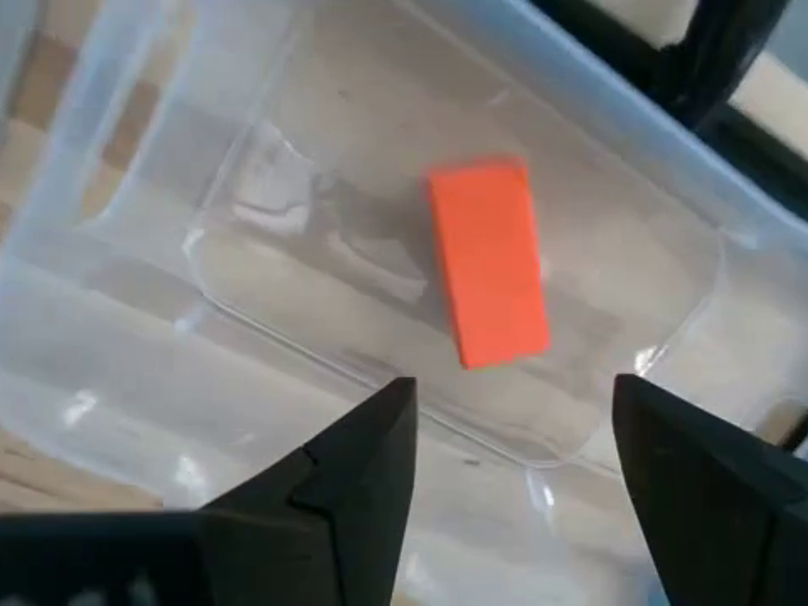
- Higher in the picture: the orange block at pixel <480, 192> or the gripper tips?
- The orange block at pixel <480, 192>.
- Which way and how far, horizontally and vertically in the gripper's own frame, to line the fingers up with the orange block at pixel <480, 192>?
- 0.008 m to the left, 0.031 m up.
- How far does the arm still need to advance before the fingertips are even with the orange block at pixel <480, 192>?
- 0.062 m.
